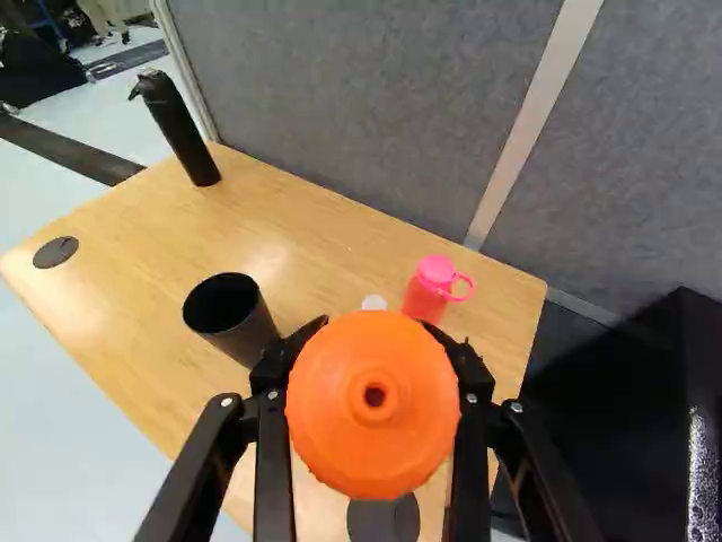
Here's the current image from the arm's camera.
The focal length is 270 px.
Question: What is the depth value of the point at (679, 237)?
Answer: 41.7 centimeters

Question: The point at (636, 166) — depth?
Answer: 38.6 centimeters

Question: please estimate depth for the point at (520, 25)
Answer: 34.7 centimeters

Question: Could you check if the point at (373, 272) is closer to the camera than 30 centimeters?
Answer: No

